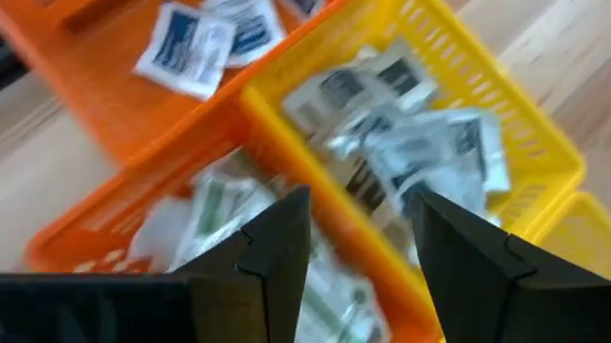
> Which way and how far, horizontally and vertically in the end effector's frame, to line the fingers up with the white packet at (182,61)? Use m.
Move the gripper 0.102 meters to the left and 0.030 meters up.
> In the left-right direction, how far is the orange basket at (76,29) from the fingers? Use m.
0.161 meters to the left, more or less.
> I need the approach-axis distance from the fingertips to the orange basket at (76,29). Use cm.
About 12.3 centimeters.
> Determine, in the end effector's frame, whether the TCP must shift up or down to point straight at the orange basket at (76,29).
Shift up.
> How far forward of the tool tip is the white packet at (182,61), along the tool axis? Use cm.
Around 12.7 centimeters forward.
